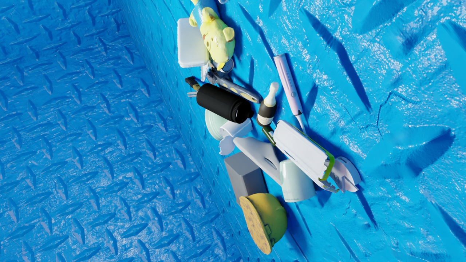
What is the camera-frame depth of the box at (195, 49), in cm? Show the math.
Edges: (180, 18), (204, 80)
True span across the line of sight: about 22.0 cm
Apparent span = sqrt((204 - 180)^2 + (80 - 18)^2) = 66 px
Focal length: about 330 px
Depth = focal length * true span / apparent span = 330 * 22.0 / 66 = 110.0 cm
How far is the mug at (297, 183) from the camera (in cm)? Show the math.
Edges: (288, 159), (298, 201)
True span across the line of sight: about 11.8 cm
Apparent span = sqrt((298 - 288)^2 + (201 - 159)^2) = 43 px
Depth = focal length * true span / apparent span = 330 * 11.8 / 43 = 90.6 cm
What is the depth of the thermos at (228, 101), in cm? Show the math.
Edges: (198, 90), (252, 117)
True span across the line of sight: about 20.0 cm
Apparent span = sqrt((252 - 198)^2 + (117 - 90)^2) = 60 px
Depth = focal length * true span / apparent span = 330 * 20.0 / 60 = 110.0 cm
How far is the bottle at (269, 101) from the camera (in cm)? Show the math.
Edges: (276, 82), (262, 126)
True span across the line of sight: about 12.3 cm
Apparent span = sqrt((276 - 262)^2 + (126 - 82)^2) = 46 px
Depth = focal length * true span / apparent span = 330 * 12.3 / 46 = 88.2 cm
